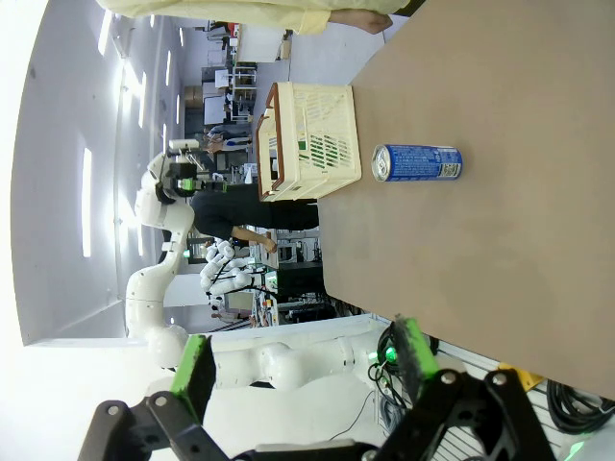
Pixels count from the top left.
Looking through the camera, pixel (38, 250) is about 2072mm away.
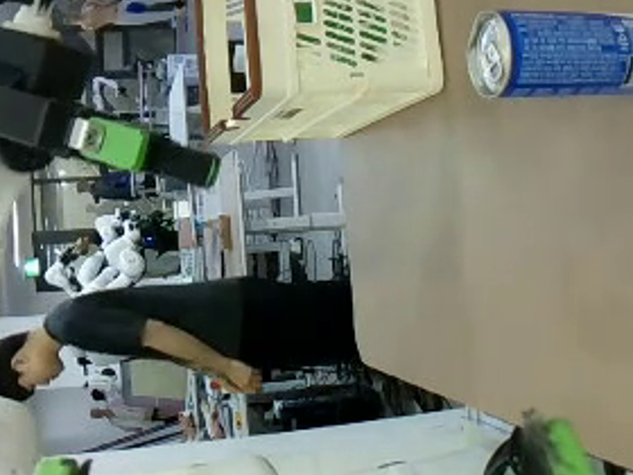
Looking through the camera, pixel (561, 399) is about 657mm away.
